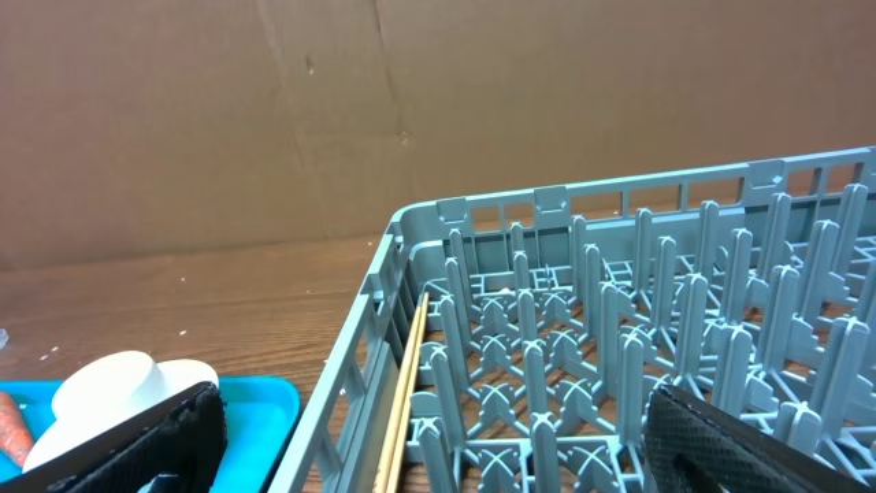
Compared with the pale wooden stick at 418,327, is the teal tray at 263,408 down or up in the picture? down
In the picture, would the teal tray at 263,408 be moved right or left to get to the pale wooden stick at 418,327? right
